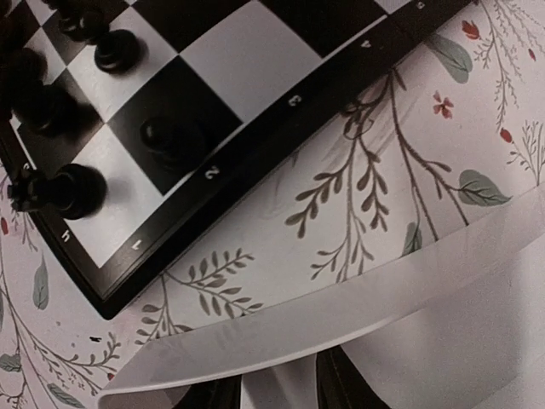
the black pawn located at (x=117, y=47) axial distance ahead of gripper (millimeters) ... 26
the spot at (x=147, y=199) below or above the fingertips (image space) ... above
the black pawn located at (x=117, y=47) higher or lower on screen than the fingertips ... higher
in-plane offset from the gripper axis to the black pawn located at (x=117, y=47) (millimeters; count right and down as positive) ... [-51, -100]
